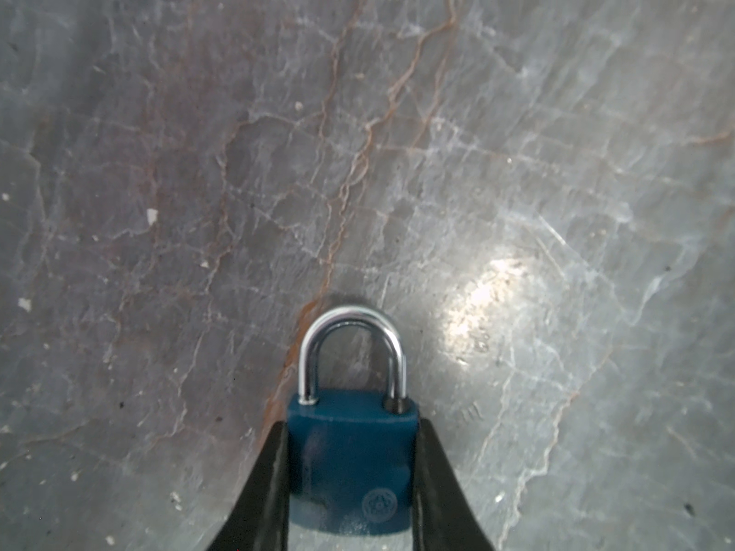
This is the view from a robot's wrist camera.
From the camera, how far is the point at (691, 97)?
1. 1.7 inches
2. 0.8 inches
3. 3.4 inches
4. 6.9 inches
Answer: 3
In terms of depth, which comes first from the camera: the point at (0, 466) or the point at (105, 50)?
1. the point at (0, 466)
2. the point at (105, 50)
Answer: 2
Report the depth value at the point at (349, 209).
1. 7.5 inches
2. 3.5 inches
3. 2.4 inches
4. 5.1 inches
Answer: 2
What's the straight distance from the point at (691, 97) over to the point at (133, 104)?
1. 2.9 inches
2. 6.1 inches
Answer: 2
What's the length of the vector from the point at (571, 345) to the point at (105, 50)?
1. 6.2 inches
2. 3.3 inches
3. 1.7 inches
Answer: 1
What's the straight distance from the point at (518, 203) over to the point at (0, 466)?
1. 13.2 inches
2. 7.6 inches
Answer: 2
Is the point at (571, 345) more distant from the camera than 2 inches?
1. Yes
2. No
Answer: 1
